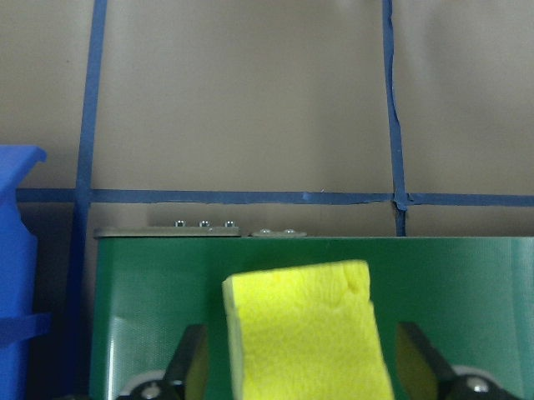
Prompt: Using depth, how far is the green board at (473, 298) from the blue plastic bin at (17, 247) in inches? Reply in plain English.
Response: Just about 11 inches.

